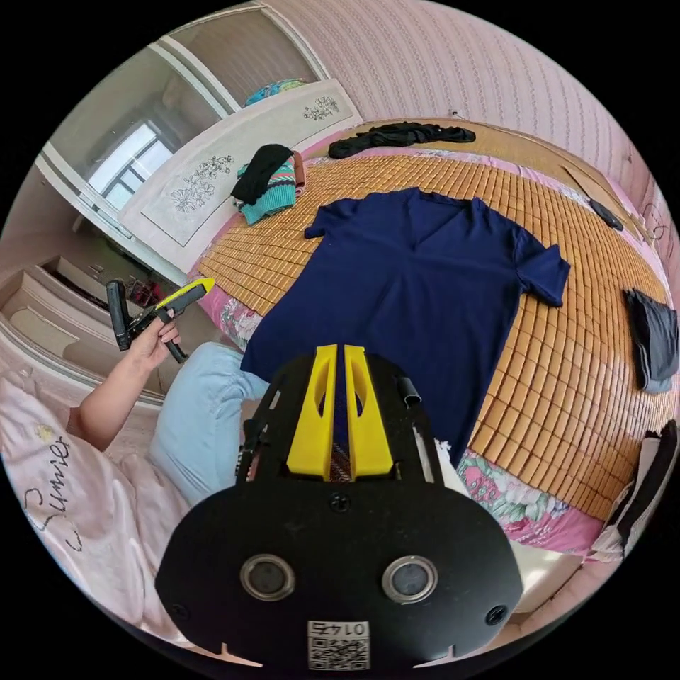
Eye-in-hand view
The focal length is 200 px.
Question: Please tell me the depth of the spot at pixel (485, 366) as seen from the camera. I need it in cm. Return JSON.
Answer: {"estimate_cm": 22.3}

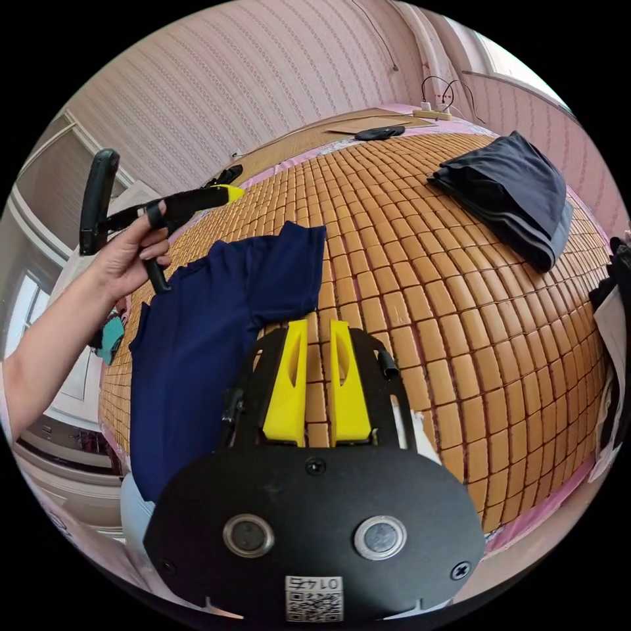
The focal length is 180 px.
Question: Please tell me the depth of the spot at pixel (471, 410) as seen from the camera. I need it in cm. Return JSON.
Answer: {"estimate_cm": 10.4}

